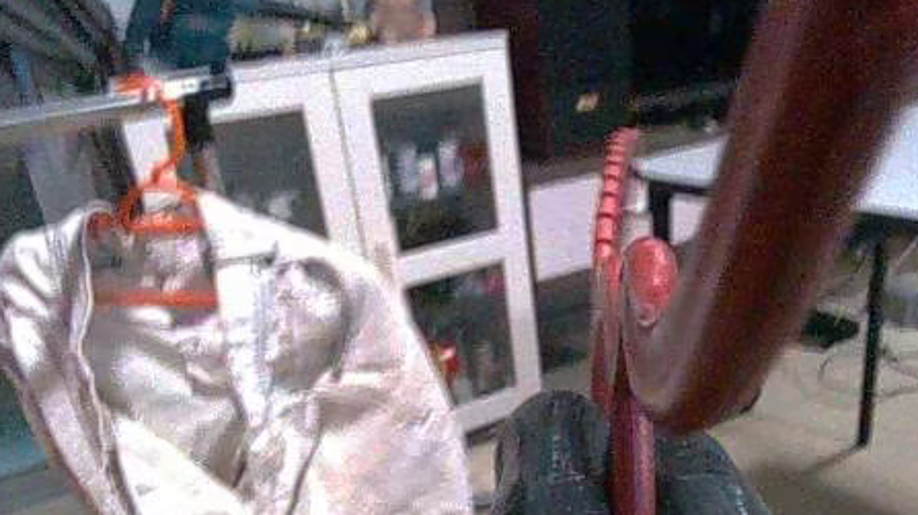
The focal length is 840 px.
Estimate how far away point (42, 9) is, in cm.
138.9
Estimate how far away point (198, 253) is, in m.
0.643
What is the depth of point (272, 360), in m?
0.647
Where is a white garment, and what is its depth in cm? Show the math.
Position in the image: (208, 409)
Opposite edges: (79, 489), (415, 329)
Span in the image = √((415 − 79)² + (489 − 329)²) = 372 px
True span ≈ 28.5 cm
Distance = focal length × true span / span in the image = 840 × 28.5 / 372 = 64.4 cm
